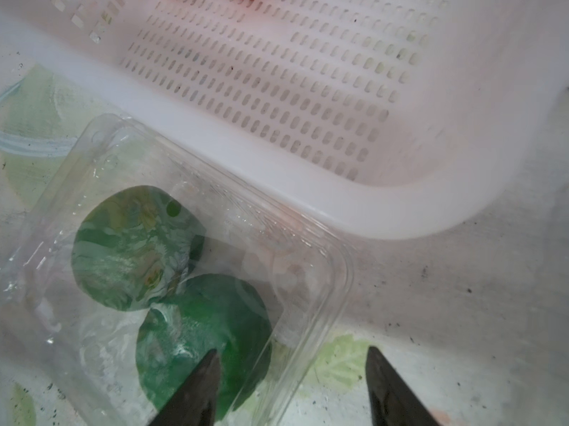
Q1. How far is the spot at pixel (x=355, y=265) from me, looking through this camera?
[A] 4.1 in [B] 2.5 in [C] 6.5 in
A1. C

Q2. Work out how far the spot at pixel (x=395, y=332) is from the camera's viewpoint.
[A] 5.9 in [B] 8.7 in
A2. A

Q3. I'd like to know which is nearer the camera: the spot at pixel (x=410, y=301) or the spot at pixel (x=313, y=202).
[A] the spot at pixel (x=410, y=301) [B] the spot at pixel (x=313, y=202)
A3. B

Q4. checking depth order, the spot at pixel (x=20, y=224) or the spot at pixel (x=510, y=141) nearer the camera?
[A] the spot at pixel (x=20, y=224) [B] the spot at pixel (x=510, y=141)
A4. B

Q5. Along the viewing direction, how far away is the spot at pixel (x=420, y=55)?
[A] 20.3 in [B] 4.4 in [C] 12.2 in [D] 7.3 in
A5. D

